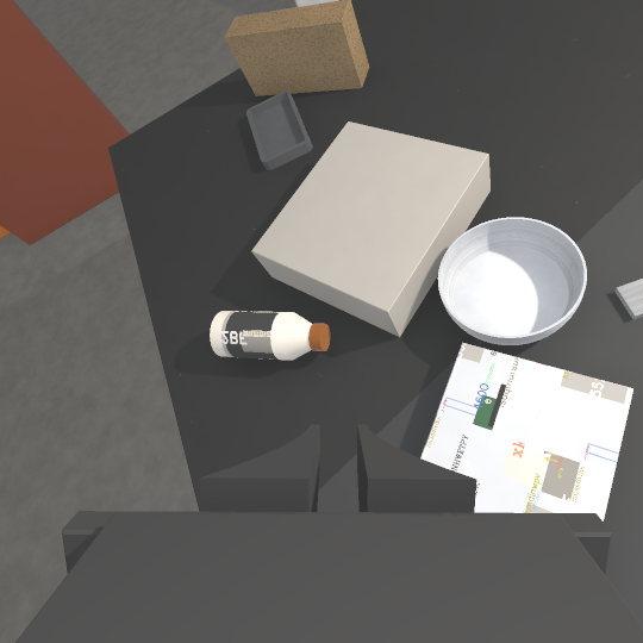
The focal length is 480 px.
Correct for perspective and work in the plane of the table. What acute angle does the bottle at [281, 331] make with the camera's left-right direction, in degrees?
11 deg
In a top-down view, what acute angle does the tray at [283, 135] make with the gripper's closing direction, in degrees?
72 deg
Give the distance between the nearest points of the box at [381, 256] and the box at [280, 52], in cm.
14 centimeters
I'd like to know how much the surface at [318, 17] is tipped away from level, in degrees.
0 deg
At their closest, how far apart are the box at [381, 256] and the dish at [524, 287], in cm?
1 centimeter
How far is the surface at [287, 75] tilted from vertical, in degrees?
0 deg
